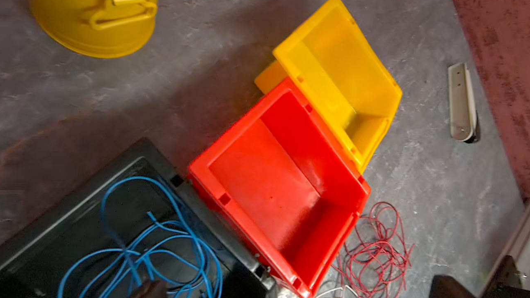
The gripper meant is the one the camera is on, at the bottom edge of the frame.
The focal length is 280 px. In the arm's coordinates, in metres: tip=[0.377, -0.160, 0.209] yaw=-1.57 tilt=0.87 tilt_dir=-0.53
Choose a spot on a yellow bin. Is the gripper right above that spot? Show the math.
Yellow bin: pixel (324, 56)
Going straight down, the gripper lands at: (195, 243)
Error right in the image: about 0.148 m
Error up in the image: about 0.213 m
Image right, in the arm's axes = (cos(yaw), sin(yaw)) = (cos(-1.57), sin(-1.57)) = (0.001, -1.000)
Image up, in the arm's axes = (-sin(yaw), cos(yaw)) = (1.000, 0.001)
Move = error right * image right + error up * image up = 0.148 * (0.001, -1.000) + 0.213 * (1.000, 0.001) = (0.213, -0.148) m
New position = tip + move = (0.377, -0.160) + (0.213, -0.148) = (0.590, -0.308) m
Distance to move = sqrt(0.213^2 + (-0.148)^2) = 0.259 m
Lined up (within 0.02 m)? 0.259 >= 0.02, so no
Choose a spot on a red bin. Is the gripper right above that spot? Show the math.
Red bin: pixel (278, 176)
Going straight down, the gripper lands at: (195, 243)
Error right in the image: about 0.090 m
Error up in the image: about 0.061 m
Image right, in the arm's axes = (cos(yaw), sin(yaw)) = (cos(-1.57), sin(-1.57)) = (0.001, -1.000)
Image up, in the arm's axes = (-sin(yaw), cos(yaw)) = (1.000, 0.001)
Move = error right * image right + error up * image up = 0.090 * (0.001, -1.000) + 0.061 * (1.000, 0.001) = (0.061, -0.090) m
New position = tip + move = (0.377, -0.160) + (0.061, -0.090) = (0.438, -0.250) m
Distance to move = sqrt(0.061^2 + (-0.090)^2) = 0.109 m
Lined up (within 0.02 m)? 0.109 >= 0.02, so no
